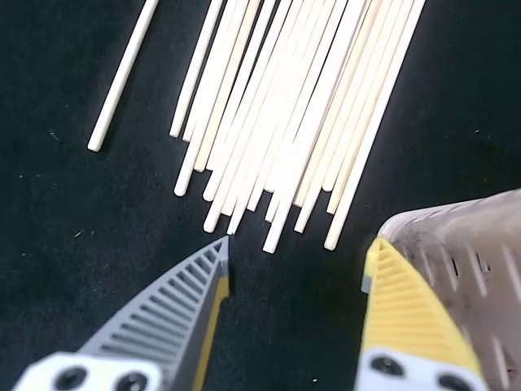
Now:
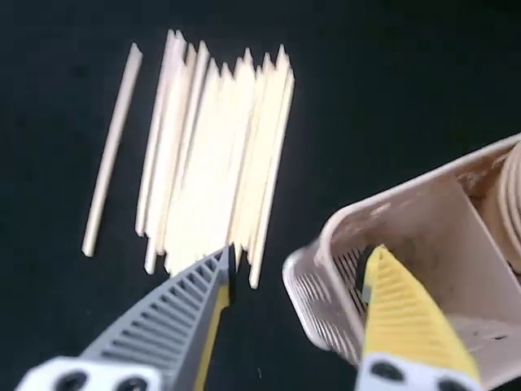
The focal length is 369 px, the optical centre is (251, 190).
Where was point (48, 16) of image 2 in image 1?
out of view
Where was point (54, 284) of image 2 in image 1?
[40, 183]
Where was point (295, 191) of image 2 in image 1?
[420, 118]
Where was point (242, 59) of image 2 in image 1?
out of view
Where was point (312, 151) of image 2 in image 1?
[455, 65]
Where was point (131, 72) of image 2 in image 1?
out of view
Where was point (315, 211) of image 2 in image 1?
[444, 155]
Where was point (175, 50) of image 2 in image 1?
out of view
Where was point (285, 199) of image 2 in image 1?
[401, 129]
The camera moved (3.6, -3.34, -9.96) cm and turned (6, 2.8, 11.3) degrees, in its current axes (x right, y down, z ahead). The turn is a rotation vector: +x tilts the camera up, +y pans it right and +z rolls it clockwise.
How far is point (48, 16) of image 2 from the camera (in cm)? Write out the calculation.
Same point in image 1: out of view, so can't triangulate
Estimated depth ≈ 34.9 cm
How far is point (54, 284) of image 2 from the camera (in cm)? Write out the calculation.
Same point in image 1: (40, 183)
Lens distortion: small
Without the rotation = (40, 183) rotated by (-6, -2.8, -11.3) degrees = (20, 267)
Disparity in x = 20 - 54 = -34 px
Pixels from centre = 20 - 251 = -231 px
Depth = (focal length * move right - pixels from centre * move ahead) / disparity = (369 * 3.6 - (-231) * (-9.96)) / (-34) = (1328.4 - 2300.76) / (-34) = -972.36 / (-34) = 28.6 cm
